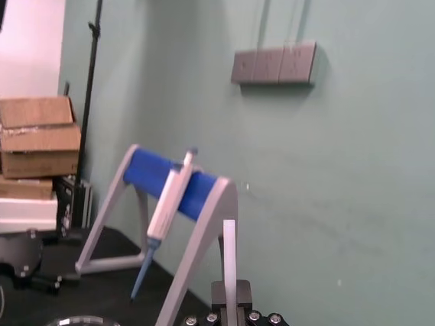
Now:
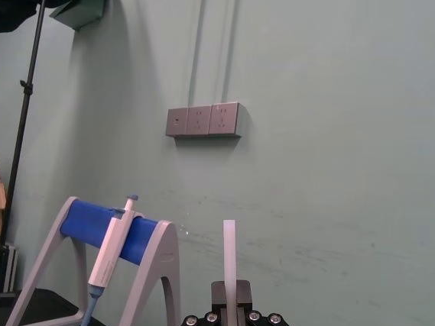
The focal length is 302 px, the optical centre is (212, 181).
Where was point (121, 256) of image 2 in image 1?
[179, 209]
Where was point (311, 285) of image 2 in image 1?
[380, 257]
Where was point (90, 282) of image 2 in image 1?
[149, 232]
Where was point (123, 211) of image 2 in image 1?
[182, 165]
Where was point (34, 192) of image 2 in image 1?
[105, 136]
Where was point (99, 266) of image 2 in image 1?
[157, 218]
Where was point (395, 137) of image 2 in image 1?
out of view
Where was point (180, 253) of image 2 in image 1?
[240, 206]
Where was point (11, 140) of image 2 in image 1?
[84, 84]
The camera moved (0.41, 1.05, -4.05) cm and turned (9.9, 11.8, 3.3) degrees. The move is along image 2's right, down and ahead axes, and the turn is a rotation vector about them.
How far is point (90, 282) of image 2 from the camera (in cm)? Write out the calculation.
Match in image 1: (149, 232)
Lens distortion: small
Without the rotation = (149, 232) rotated by (-9.9, -11.8, -3.3) degrees = (80, 300)
Disparity in y = 300 − 282 = 18 px
Pixels from centre = 300 − 181 = 119 px
Depth = (focal length × move down − pixels from centre × move ahead) / disparity = (302 × 1.05 − 119 × (-4.05)) / 18 = (317.1 − (-481.95)) / 18 = 799.05 / 18 = 44.4 cm
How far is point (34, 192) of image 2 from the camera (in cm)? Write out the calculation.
Match in image 1: (105, 136)
Lens distortion: small
Without the rotation = (105, 136) rotated by (-9.9, -11.8, -3.3) degrees = (29, 195)
Disparity in x = 29 − 34 = -5 px, too small to triangulate
Estimated depth ≈ 156.5 cm
